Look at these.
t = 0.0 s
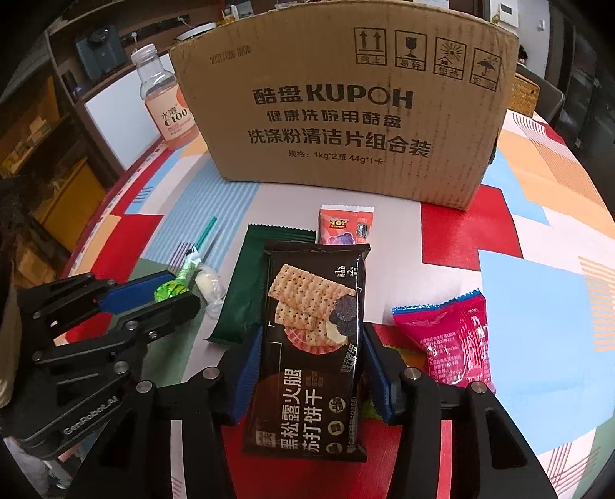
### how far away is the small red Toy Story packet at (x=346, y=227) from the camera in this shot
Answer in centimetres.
15.9 centimeters

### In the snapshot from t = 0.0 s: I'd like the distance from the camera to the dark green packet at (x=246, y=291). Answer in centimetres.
14.3 centimeters

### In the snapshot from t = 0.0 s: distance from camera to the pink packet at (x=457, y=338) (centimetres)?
9.5 centimeters

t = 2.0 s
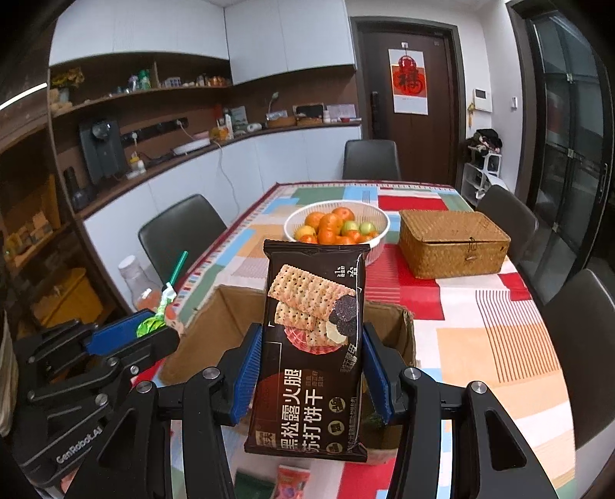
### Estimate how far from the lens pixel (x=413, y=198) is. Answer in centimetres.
83.8 centimeters

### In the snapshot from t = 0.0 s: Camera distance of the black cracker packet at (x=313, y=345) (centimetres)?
10.7 centimeters

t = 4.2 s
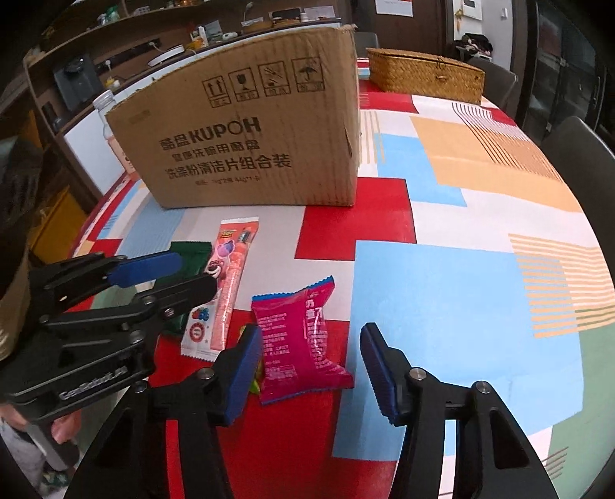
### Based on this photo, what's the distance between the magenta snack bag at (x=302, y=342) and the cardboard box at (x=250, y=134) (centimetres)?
14.4 centimeters

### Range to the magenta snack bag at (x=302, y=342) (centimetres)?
11.9 centimeters

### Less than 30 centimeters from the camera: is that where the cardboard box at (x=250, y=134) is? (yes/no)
yes

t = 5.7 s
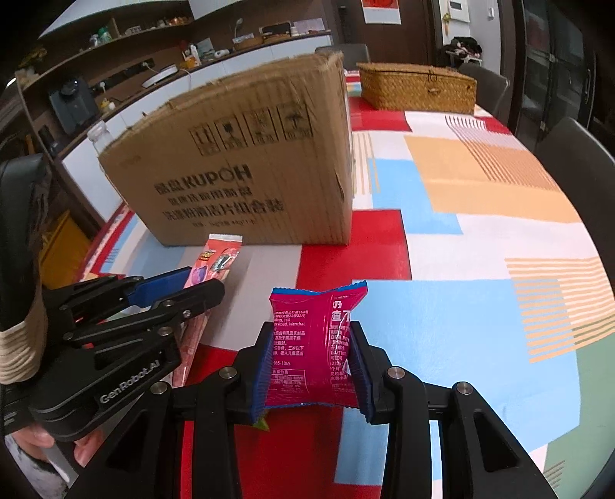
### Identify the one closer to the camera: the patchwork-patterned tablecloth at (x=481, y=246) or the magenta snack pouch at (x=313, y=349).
the magenta snack pouch

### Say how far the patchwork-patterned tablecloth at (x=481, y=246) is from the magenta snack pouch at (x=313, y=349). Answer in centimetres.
18.9 centimeters

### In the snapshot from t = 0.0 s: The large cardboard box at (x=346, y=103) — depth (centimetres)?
11.9 centimeters

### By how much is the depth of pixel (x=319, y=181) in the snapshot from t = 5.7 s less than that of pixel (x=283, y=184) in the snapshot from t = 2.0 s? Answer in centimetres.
97.4 centimeters

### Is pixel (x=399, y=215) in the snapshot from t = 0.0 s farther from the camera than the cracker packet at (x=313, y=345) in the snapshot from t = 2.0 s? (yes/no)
yes

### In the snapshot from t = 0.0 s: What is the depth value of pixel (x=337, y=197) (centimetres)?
18.8 centimeters

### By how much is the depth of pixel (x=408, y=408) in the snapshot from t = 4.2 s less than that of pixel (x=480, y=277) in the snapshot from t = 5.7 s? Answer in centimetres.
10.4 centimeters

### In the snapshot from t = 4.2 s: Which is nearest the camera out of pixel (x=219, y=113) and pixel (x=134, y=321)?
pixel (x=134, y=321)

